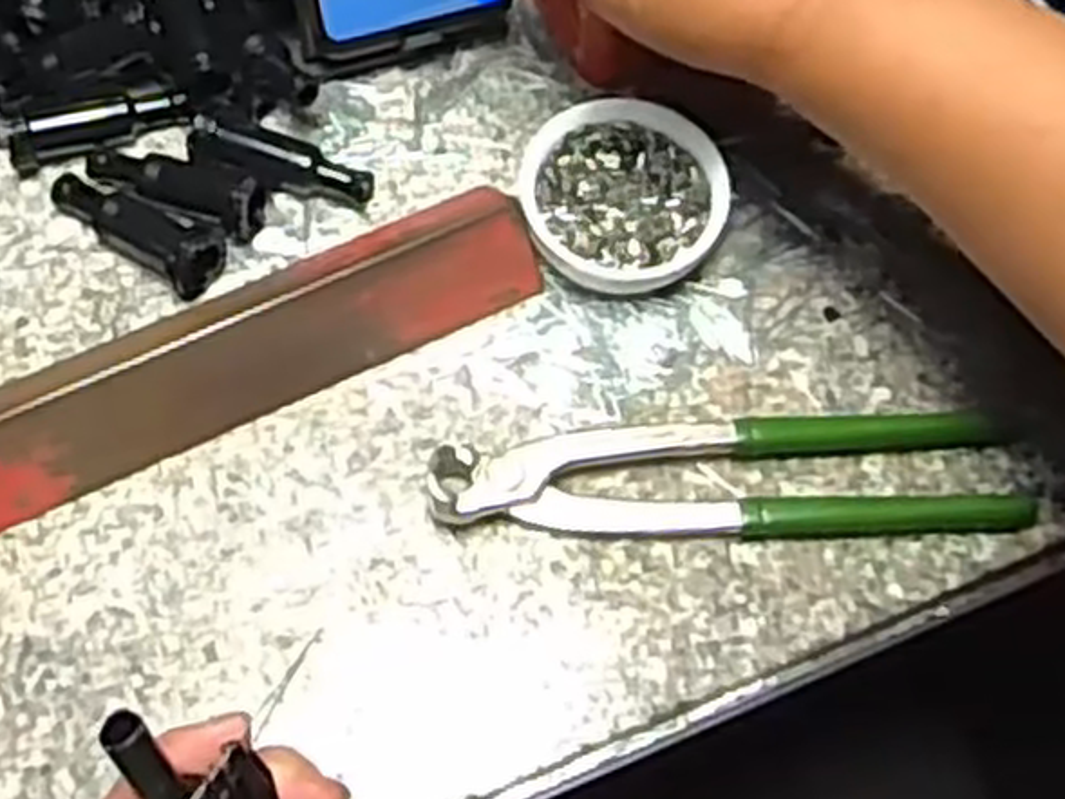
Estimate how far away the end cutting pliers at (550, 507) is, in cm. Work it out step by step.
Edges: (433, 518), (1026, 495)
True span parallel to the image plane ≈ 19.8 cm
Span in the image = √((1026 - 433)² + (518 - 495)²) = 593 px
Focal length ≈ 1340 px
Distance = focal length · true span / span in the image = 1340 · 19.8 / 593 = 44.7 cm
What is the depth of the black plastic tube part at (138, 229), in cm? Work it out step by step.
Edges: (65, 173), (216, 280)
True span parallel to the image plane ≈ 6.5 cm
Span in the image = √((216 - 65)² + (280 - 173)²) = 185 px
Distance = focal length · true span / span in the image = 1340 · 6.5 / 185 = 47.1 cm
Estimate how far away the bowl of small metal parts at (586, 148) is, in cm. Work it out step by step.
Edges: (516, 195), (731, 195)
True span parallel to the image plane ≈ 7.7 cm
Span in the image = 731 - 516 = 215 px
Distance = focal length · true span / span in the image = 1340 · 7.7 / 215 = 48.0 cm
